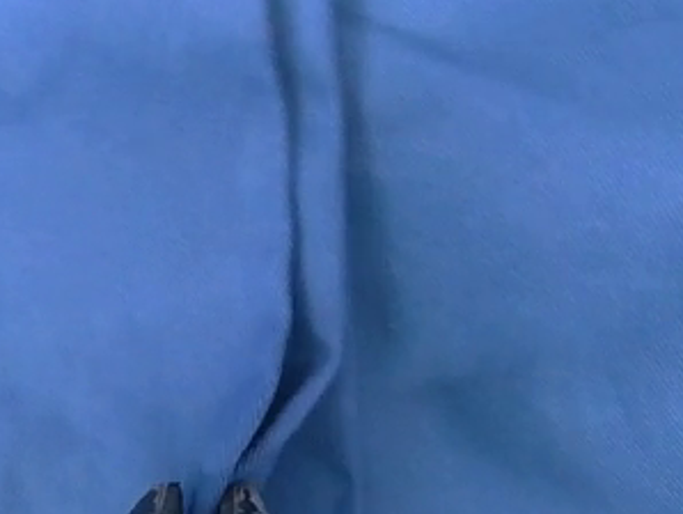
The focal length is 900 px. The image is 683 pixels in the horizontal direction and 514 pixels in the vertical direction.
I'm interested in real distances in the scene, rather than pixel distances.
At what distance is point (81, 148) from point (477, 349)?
76mm

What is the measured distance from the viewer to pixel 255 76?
14.3 cm

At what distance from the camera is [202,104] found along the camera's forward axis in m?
0.145

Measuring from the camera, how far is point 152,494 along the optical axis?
0.133 metres

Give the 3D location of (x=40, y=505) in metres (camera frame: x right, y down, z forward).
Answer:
(-0.056, 0.046, 0.159)

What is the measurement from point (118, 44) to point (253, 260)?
40 mm

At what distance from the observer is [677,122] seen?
14.7 cm

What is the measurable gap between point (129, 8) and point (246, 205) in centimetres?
3.6

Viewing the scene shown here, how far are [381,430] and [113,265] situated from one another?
0.057 m

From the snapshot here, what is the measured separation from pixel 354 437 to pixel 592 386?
43mm

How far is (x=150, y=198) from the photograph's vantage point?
0.150 m

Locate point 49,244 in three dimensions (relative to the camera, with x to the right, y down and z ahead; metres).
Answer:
(-0.051, -0.002, 0.153)

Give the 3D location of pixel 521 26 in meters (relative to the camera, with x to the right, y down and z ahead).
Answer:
(0.027, -0.035, 0.145)

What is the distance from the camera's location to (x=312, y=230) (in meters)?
0.149

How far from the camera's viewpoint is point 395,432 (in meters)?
0.164

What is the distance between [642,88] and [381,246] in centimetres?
4.7

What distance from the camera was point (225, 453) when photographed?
0.494 ft

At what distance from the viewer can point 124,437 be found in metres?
0.155
